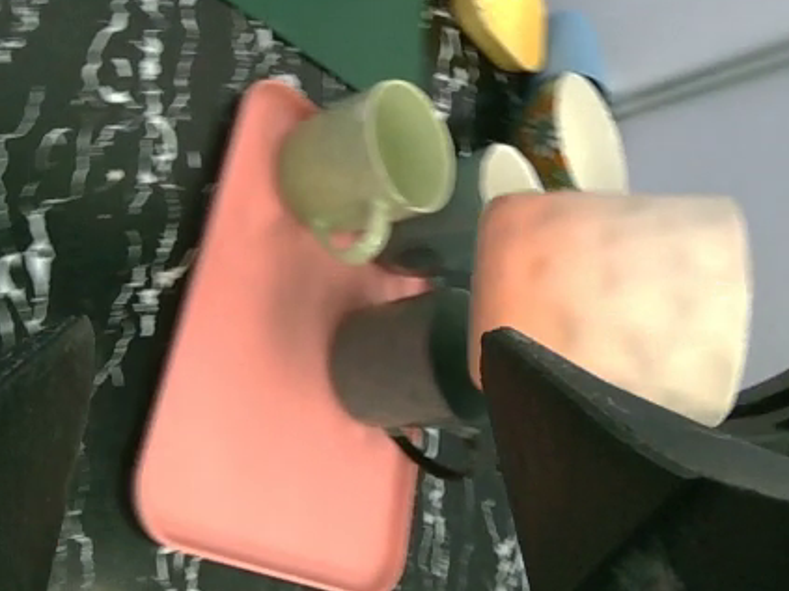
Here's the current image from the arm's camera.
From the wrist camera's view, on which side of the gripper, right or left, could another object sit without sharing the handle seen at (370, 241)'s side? Left.
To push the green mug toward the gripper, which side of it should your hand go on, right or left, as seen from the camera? Right.
